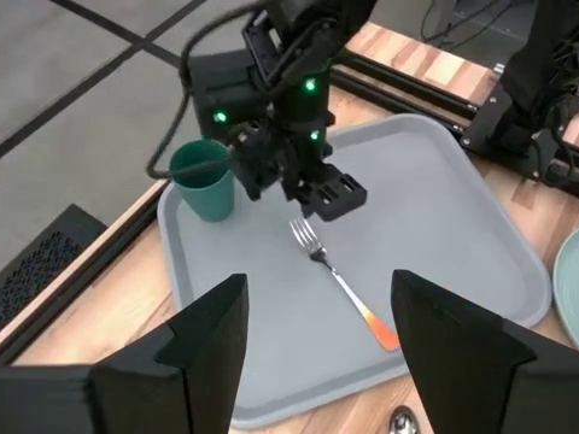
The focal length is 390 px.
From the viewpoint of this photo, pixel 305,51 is 30.7 cm away.
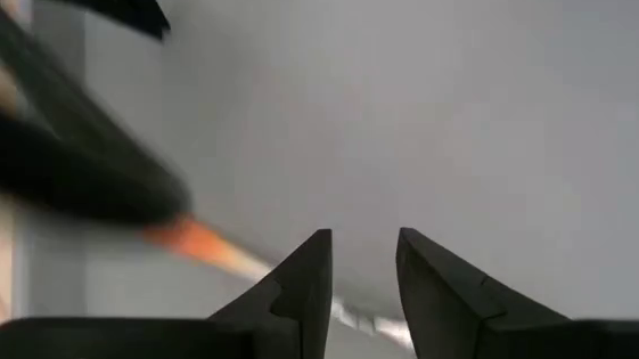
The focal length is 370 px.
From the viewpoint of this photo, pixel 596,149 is 14.8 cm away.
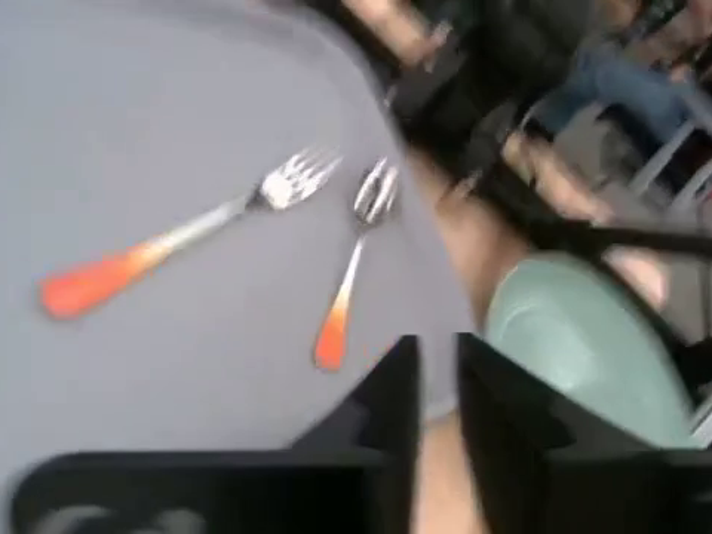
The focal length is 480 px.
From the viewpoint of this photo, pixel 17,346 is 22.9 cm away.
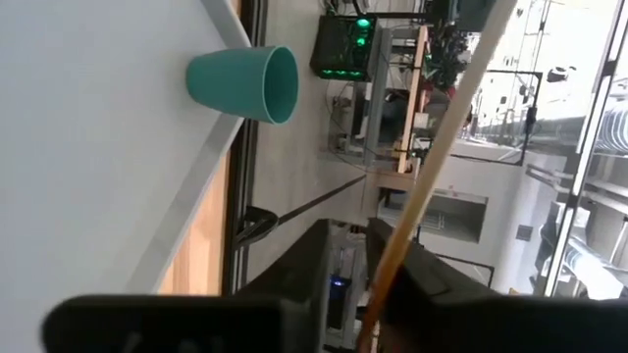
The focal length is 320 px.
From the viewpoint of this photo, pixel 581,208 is 349.4 cm away.
